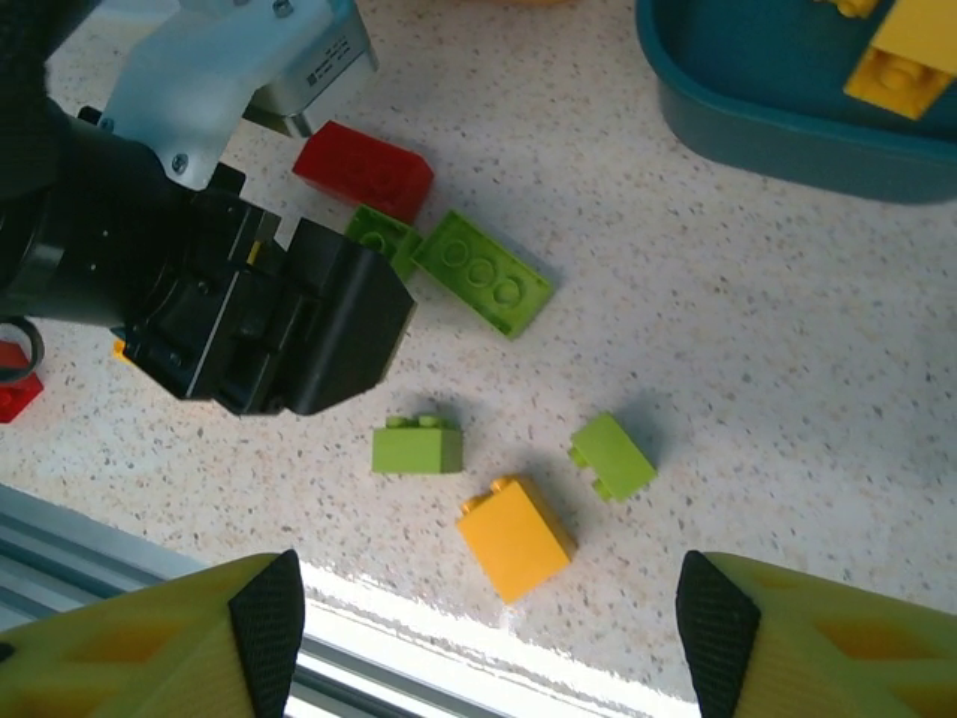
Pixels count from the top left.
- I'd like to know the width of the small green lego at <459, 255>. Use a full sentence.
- The physical width of the small green lego at <459, 255> comes out to 0.030 m.
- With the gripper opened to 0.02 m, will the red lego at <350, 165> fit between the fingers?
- nope
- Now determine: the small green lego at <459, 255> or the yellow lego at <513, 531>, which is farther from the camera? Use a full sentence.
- Out of the small green lego at <459, 255> and the yellow lego at <513, 531>, the one further from the camera is the small green lego.
